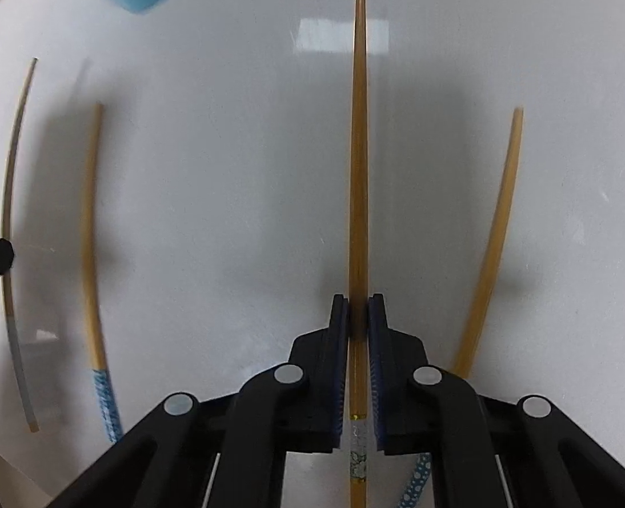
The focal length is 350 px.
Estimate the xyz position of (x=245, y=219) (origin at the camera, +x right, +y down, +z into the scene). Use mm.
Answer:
(-32, -16, 163)

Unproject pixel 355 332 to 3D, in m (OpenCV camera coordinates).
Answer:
(0.015, 0.028, 0.123)

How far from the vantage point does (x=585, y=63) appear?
14.1cm

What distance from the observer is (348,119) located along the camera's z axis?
0.16 metres

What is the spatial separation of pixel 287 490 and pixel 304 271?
0.11 meters

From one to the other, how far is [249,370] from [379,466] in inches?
2.98

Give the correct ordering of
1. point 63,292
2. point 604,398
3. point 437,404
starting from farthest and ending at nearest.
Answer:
1. point 63,292
2. point 604,398
3. point 437,404

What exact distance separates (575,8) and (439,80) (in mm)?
135

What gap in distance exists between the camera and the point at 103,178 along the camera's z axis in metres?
0.18

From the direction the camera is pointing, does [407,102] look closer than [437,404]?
No

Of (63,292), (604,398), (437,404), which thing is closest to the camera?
(437,404)

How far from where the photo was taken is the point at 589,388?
0.421 feet

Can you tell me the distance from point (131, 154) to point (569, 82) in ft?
0.84

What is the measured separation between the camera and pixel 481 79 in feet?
0.49

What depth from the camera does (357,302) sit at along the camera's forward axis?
12.4 cm

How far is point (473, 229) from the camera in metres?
0.15

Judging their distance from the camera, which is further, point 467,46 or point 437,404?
point 467,46

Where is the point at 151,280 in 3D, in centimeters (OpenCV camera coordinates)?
(-8.4, 1.5, 16.8)

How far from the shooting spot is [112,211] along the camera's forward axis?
0.18 m

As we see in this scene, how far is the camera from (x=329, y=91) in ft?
0.53

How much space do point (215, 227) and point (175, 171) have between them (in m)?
0.04

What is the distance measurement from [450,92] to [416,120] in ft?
0.08

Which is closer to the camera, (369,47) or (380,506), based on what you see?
(380,506)
